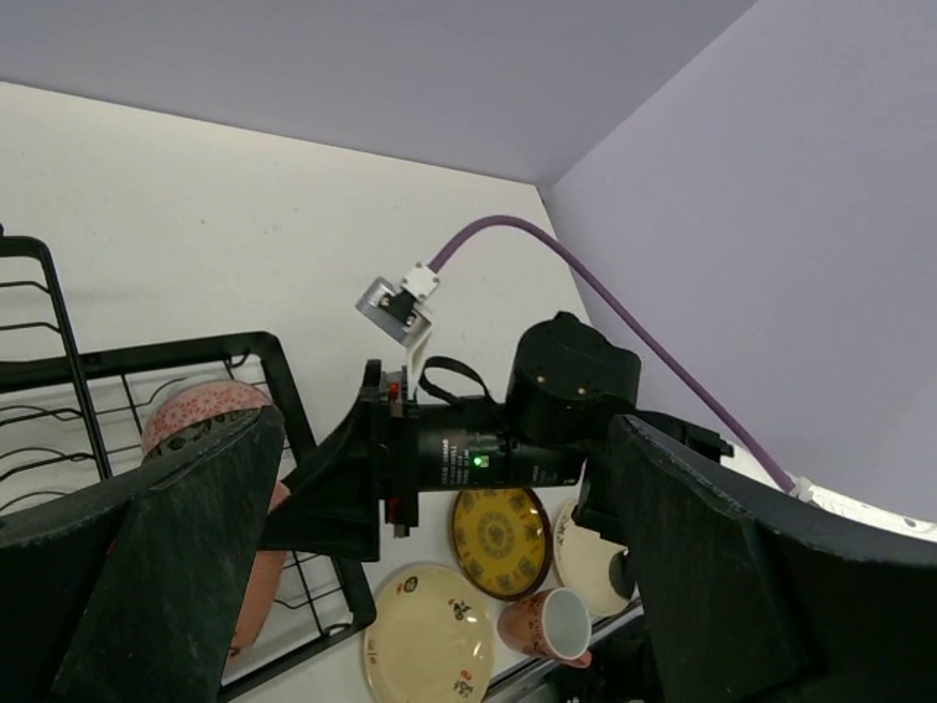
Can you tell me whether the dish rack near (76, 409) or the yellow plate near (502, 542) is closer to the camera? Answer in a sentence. In this photo, of the dish rack near (76, 409) and the yellow plate near (502, 542), the one closer to the camera is the dish rack.
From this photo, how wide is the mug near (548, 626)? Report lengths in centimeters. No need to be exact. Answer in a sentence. In reality, the mug near (548, 626) is 6 cm wide.
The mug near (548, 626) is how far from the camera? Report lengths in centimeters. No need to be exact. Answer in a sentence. The camera is separated from the mug near (548, 626) by 60 cm.
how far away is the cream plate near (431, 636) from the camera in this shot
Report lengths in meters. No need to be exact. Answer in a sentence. The distance between the lens and the cream plate near (431, 636) is 0.59 m.
